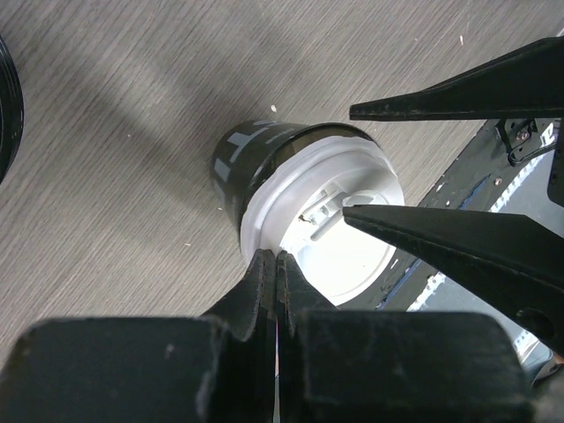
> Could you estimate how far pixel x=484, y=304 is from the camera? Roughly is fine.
51 centimeters.
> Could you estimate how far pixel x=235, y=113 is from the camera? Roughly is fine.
23 centimeters.
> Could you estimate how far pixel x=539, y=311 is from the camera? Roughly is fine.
9 centimeters.
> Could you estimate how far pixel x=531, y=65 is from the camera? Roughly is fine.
9 centimeters.
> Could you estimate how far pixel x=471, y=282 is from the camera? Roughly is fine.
11 centimeters.
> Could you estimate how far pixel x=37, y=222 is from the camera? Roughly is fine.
20 centimeters.
